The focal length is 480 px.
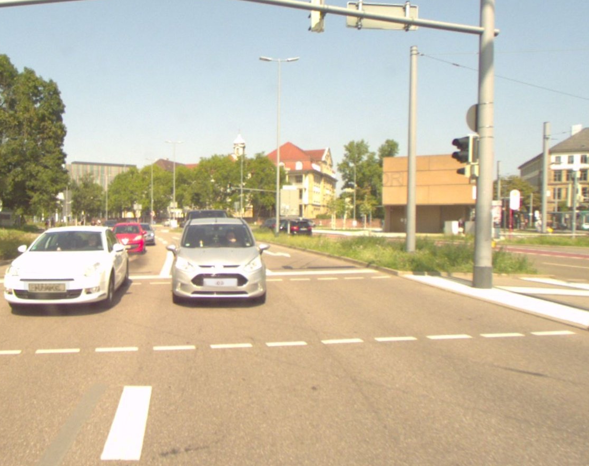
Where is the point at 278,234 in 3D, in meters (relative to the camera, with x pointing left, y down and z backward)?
(1.27, 0.12, -30.76)

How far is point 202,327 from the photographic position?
292 inches

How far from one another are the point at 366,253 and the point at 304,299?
8.53 metres

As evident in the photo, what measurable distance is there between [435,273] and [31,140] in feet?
153

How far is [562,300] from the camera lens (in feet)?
36.4

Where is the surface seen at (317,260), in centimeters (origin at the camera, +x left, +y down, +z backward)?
(-63, 101, -1884)

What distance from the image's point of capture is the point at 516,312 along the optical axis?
368 inches

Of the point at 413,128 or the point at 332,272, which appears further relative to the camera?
the point at 413,128

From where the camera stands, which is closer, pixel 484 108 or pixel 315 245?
pixel 484 108

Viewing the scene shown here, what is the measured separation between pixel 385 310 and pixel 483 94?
5109 millimetres

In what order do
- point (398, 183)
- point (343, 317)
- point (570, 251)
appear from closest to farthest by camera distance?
point (343, 317), point (570, 251), point (398, 183)

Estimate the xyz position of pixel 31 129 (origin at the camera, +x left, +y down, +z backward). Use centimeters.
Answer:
(2451, -990, -4051)

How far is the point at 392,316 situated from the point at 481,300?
258 centimetres

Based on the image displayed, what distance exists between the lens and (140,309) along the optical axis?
28.3ft

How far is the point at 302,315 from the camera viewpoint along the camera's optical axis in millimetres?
8594

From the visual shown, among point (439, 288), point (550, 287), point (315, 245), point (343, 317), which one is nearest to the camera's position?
point (343, 317)

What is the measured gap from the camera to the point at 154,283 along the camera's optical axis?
12.1 meters

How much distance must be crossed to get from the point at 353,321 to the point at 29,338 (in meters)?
5.05

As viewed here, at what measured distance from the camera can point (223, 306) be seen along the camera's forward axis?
9.18m

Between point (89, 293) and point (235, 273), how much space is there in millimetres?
2634

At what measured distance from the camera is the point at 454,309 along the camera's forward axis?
9619 millimetres

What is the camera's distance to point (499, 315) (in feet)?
30.0

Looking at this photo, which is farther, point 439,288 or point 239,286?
point 439,288
